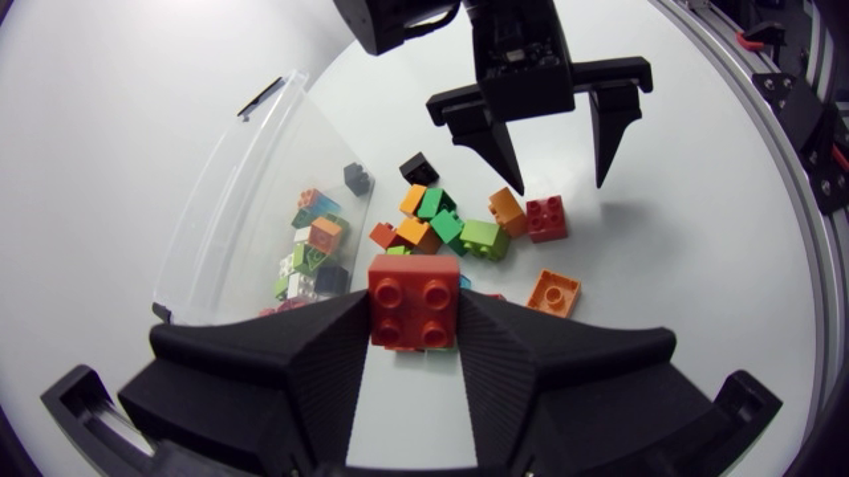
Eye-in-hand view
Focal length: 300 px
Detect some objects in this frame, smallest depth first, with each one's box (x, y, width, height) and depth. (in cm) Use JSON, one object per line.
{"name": "orange toy brick", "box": [369, 254, 90, 97], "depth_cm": 9.2}
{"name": "orange toy brick", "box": [527, 269, 54, 49], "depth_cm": 19.7}
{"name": "clear plastic bin", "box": [154, 72, 219, 253], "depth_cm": 19.7}
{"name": "orange toy brick", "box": [488, 187, 40, 51], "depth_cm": 23.3}
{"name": "lime green toy brick", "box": [460, 220, 51, 41], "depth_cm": 23.5}
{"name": "lime green toy brick", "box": [430, 209, 37, 47], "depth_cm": 26.2}
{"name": "green toy brick", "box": [293, 242, 21, 34], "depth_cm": 27.3}
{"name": "orange toy brick", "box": [397, 217, 45, 37], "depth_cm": 27.7}
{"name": "green toy brick", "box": [292, 208, 25, 21], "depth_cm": 27.9}
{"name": "lime green toy brick", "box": [417, 188, 39, 33], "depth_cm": 28.3}
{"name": "lime green toy brick", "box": [306, 246, 27, 30], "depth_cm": 28.9}
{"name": "orange toy brick", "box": [369, 223, 44, 27], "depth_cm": 29.6}
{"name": "orange toy brick", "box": [399, 184, 28, 33], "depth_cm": 29.9}
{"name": "orange toy brick", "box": [308, 217, 34, 37], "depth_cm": 30.4}
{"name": "black toy brick", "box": [314, 265, 35, 30], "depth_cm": 30.7}
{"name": "black toy brick", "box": [399, 152, 40, 35], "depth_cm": 32.3}
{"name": "black toy brick", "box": [344, 163, 26, 33], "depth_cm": 36.6}

